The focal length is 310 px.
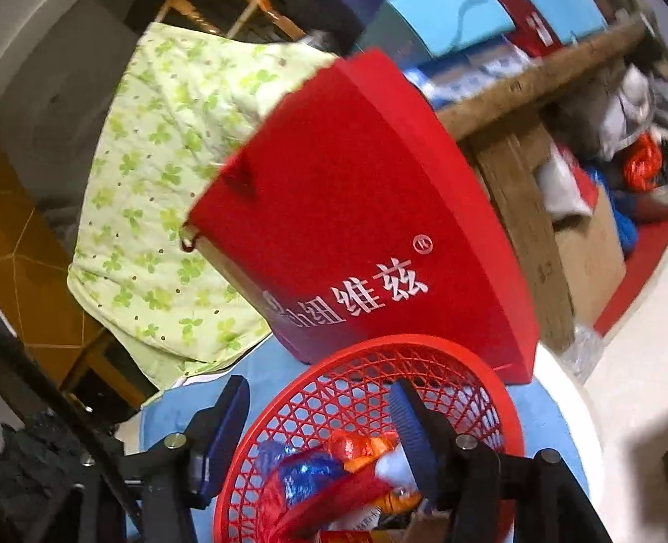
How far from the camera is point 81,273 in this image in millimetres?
1070

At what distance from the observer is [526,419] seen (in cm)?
23.0

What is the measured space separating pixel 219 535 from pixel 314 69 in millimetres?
703

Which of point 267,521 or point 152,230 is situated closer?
point 267,521

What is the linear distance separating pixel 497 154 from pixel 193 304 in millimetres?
1106

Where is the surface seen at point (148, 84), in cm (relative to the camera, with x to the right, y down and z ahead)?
(-77.0, -83.7, 94.9)

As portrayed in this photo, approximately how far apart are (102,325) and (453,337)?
1477 mm

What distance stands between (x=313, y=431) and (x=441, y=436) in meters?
0.234

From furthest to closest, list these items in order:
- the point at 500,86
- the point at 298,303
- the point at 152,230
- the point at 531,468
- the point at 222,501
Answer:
the point at 152,230 > the point at 500,86 > the point at 298,303 > the point at 222,501 > the point at 531,468

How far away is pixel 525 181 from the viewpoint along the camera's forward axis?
0.406m

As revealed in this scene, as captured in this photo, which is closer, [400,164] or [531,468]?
[531,468]

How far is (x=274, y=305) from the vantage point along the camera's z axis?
1.049 ft

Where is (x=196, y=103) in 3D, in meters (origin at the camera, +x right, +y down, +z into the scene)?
(-0.411, -0.531, 0.773)

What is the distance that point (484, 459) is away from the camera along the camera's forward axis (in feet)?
0.207

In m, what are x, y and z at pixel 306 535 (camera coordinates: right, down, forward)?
(-0.016, 0.178, 0.149)

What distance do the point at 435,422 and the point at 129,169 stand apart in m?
1.376

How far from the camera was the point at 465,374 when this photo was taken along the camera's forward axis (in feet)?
0.617

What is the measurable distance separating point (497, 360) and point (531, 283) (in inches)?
11.38

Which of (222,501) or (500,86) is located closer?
(222,501)

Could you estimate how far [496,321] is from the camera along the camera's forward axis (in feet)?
0.740

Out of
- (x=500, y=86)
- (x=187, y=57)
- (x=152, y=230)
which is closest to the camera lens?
(x=500, y=86)

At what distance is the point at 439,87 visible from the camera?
371 millimetres

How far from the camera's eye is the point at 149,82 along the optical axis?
94.6cm
